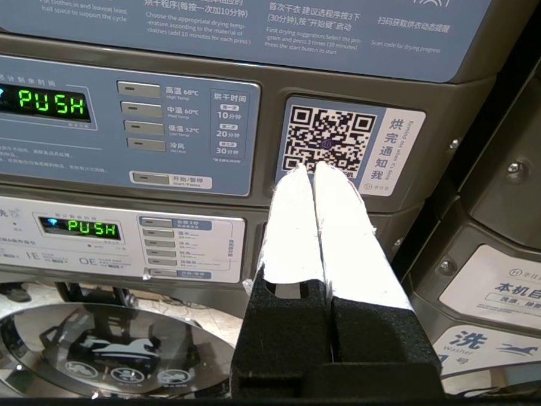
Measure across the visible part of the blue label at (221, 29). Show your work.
Actual size ≈ 28.0 cm
Edge pixels: (5, 29), (477, 29)
Size in the image = 477 − 5 = 472 px
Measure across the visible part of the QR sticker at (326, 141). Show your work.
Actual size ≈ 6.1 cm
Edge pixels: (286, 137), (366, 146)
Size in the image = √((366 − 286)² + (146 − 137)²) = 81 px
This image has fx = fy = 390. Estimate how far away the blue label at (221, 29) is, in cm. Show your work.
Distance = focal length × actual size / size in the image = 390 × 28.0 / 472 = 23.1 cm
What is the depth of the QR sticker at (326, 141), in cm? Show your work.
Distance = focal length × actual size / size in the image = 390 × 6.1 / 81 = 29.4 cm
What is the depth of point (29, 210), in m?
0.34
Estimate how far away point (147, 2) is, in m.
0.21
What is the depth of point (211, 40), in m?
0.23
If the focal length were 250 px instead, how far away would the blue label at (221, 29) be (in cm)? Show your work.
Distance = focal length × actual size / size in the image = 250 × 28.0 / 472 = 14.8 cm
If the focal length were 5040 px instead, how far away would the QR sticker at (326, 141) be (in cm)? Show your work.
Distance = focal length × actual size / size in the image = 5040 × 6.1 / 81 = 379.6 cm
